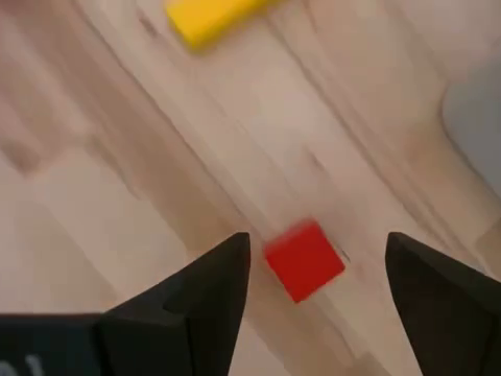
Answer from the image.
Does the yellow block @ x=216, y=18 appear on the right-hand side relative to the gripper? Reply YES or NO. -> NO.
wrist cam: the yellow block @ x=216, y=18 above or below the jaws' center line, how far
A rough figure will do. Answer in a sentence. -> For the arm to point straight at the yellow block @ x=216, y=18, its up/down shift in the gripper's own frame is 8 cm up.
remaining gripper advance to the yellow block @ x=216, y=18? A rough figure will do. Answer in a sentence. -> The fingertips would draw even with the yellow block @ x=216, y=18 after a forward move of 10 cm.
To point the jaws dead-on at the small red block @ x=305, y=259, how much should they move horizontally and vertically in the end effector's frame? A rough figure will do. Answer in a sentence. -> The gripper is lined up with the small red block @ x=305, y=259 once it moves 0 cm left and 4 cm down.
